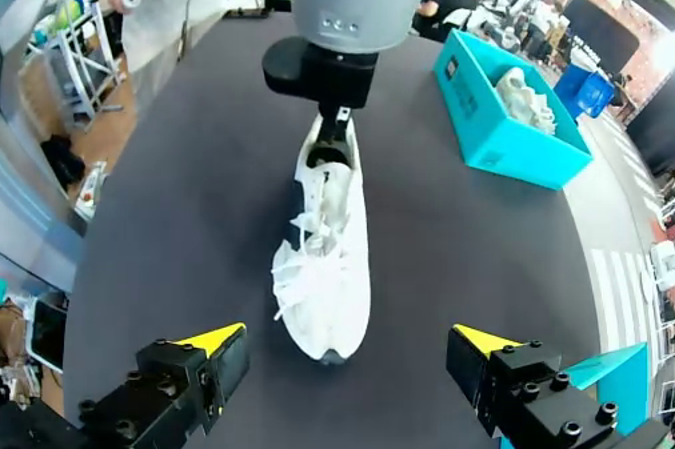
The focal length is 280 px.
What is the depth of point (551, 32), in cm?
304.4
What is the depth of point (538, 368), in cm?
6.2
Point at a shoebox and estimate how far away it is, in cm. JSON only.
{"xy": [500, 145], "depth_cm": 44.2}
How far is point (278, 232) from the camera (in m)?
0.366
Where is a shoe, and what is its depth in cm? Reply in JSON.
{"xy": [320, 265], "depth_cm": 26.5}
